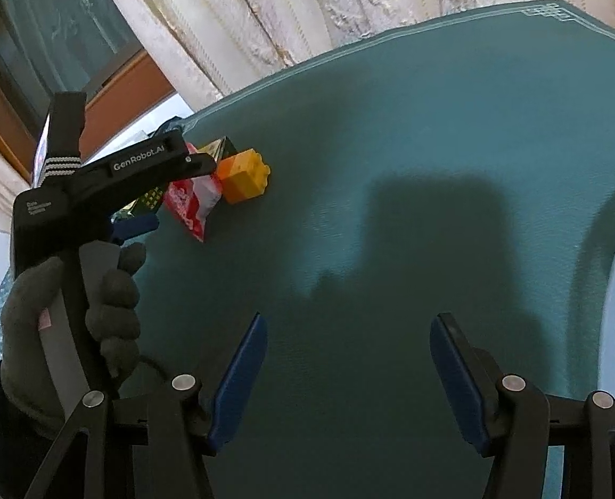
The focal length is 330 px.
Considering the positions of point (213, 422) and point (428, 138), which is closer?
point (213, 422)

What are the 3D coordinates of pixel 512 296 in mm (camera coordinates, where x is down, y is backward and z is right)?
(25, -140, 102)

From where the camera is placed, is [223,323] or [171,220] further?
[171,220]

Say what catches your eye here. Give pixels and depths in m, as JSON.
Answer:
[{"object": "brick", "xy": [244, 177], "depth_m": 0.280}, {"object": "packet", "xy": [194, 204], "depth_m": 0.278}]

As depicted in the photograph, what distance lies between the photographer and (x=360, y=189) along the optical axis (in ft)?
0.783

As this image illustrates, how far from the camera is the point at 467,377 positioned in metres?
0.074

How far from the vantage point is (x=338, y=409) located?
0.500ft

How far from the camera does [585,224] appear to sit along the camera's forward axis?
13.5 cm

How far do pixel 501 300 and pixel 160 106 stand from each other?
710 mm

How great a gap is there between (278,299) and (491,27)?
428mm

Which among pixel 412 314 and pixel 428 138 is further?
pixel 428 138

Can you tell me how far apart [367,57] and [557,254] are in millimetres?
377

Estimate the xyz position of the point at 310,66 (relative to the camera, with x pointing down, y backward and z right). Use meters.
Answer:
(-0.289, -0.463, -0.001)

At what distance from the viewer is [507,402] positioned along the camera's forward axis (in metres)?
0.063

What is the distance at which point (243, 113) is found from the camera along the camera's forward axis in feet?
1.510

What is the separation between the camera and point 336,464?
0.444 feet

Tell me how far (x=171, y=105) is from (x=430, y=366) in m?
0.682

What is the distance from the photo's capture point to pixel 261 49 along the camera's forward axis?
479 millimetres
